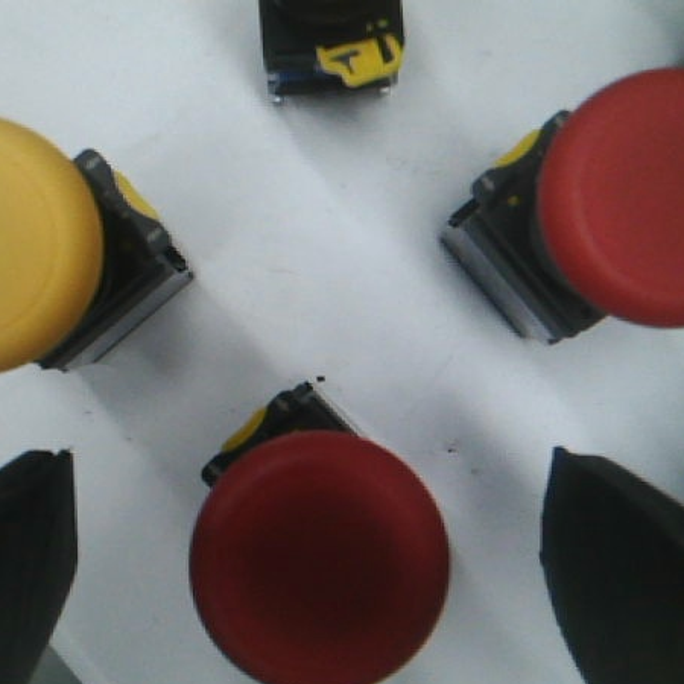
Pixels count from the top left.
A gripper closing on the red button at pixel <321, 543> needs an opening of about 3.7 centimetres.
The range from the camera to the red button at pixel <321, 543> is 10.7 centimetres.
